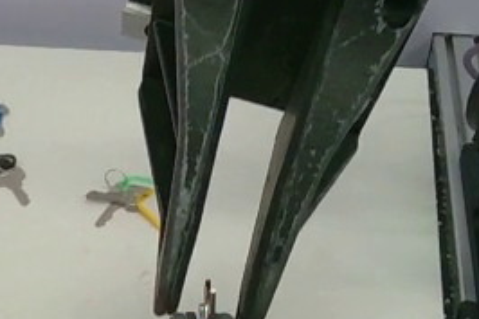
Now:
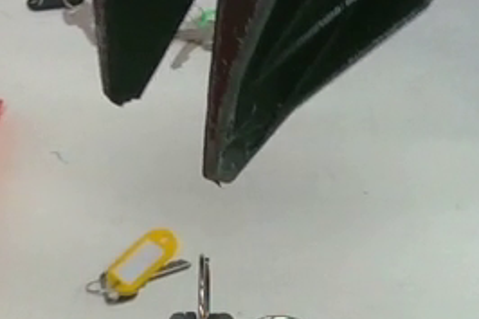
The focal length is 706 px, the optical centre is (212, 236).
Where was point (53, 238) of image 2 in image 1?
out of view
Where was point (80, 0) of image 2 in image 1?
[11, 165]
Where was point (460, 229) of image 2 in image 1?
out of view
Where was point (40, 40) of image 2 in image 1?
out of view
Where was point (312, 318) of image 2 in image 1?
out of view
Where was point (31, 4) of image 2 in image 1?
out of view
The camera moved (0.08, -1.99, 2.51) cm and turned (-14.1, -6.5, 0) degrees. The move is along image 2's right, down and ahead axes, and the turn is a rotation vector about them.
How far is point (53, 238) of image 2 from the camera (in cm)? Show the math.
Match in image 1: out of view, so can't triangulate
Depth by eye ≈ 43.0 cm
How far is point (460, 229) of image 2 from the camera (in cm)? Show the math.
Match in image 1: out of view, so can't triangulate
Depth by eye ≈ 40.0 cm
